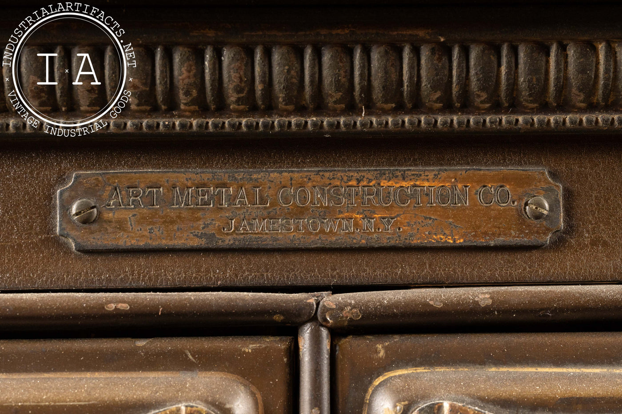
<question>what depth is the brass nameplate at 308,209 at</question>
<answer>Depth: 11 cm.</answer>
